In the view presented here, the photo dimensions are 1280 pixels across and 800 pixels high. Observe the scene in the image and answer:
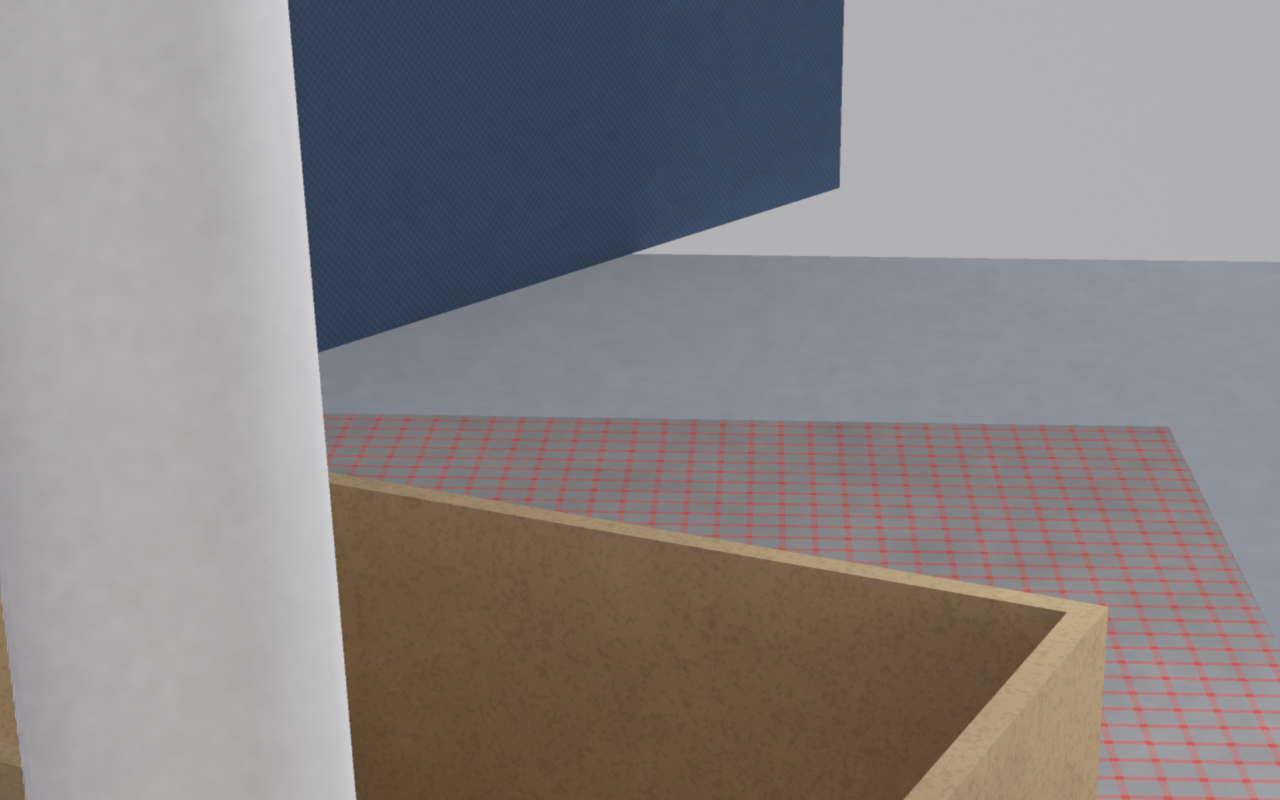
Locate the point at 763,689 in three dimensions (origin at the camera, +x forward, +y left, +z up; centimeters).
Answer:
(101.9, -5.1, -12.0)

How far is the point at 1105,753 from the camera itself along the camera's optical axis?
1219 millimetres

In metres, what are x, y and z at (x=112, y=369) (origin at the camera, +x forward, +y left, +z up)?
(0.537, 0.115, 0.007)

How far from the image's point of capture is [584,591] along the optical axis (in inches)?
41.19

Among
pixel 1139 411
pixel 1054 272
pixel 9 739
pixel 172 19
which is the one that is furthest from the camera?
pixel 1054 272

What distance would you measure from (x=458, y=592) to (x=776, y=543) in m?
0.454

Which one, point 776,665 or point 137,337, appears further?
point 776,665

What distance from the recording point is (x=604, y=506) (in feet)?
5.131

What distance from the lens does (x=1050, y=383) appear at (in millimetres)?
4473

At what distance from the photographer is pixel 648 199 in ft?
17.793

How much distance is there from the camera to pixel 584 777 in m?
1.073

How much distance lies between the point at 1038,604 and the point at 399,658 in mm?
303

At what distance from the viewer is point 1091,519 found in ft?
5.057

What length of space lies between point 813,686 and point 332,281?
372.4cm

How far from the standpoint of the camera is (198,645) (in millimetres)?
555

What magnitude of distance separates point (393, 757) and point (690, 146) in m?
4.463

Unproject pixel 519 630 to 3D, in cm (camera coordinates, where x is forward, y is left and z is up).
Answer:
(106.7, 5.2, -10.0)

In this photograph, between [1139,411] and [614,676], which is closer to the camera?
[614,676]

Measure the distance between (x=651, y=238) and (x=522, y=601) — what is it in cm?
442.0

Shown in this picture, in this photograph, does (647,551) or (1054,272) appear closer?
(647,551)

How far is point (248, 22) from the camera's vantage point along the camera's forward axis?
0.539 meters

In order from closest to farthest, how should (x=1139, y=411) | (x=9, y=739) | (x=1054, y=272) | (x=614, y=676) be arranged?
(x=9, y=739) → (x=614, y=676) → (x=1139, y=411) → (x=1054, y=272)

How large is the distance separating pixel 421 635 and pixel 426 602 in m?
0.017
